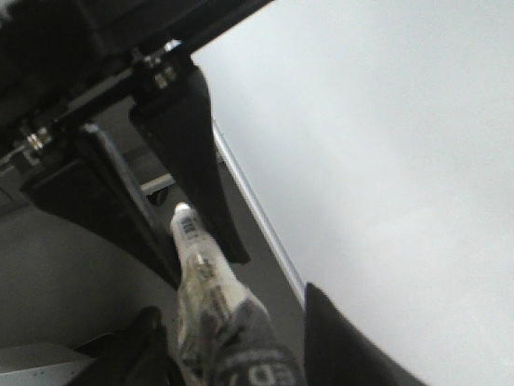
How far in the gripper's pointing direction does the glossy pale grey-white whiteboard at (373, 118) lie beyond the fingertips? Approximately 10.6 in
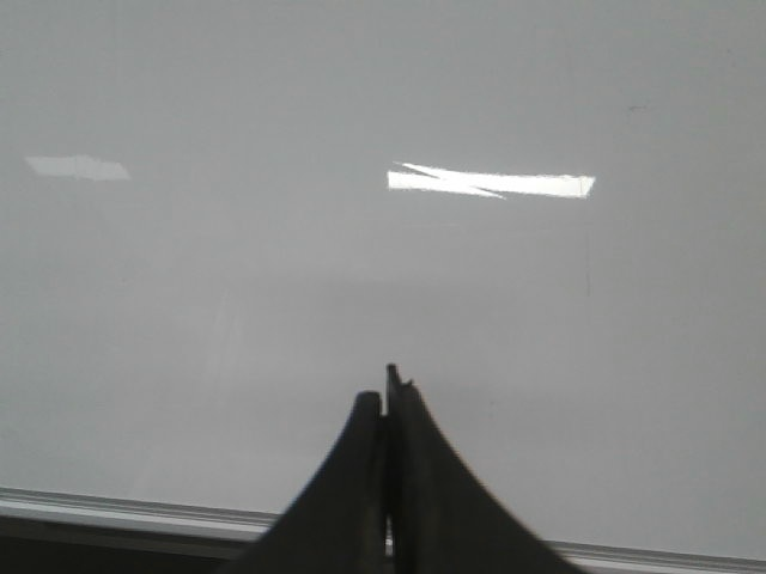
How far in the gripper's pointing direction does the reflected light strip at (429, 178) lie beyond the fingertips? Approximately 9.0 in
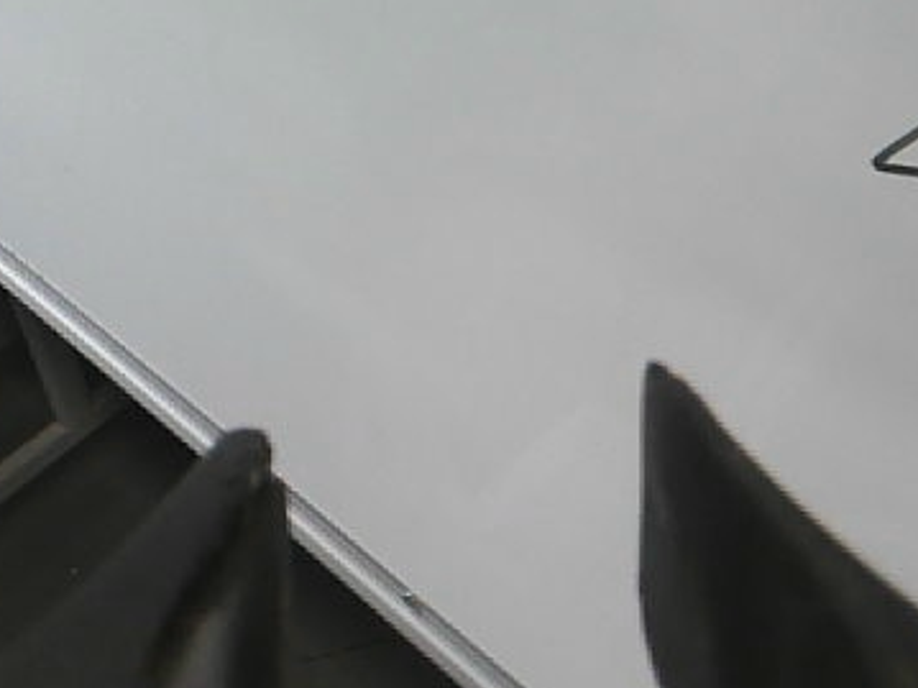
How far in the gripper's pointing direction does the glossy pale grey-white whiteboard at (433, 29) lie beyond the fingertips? Approximately 13.7 in
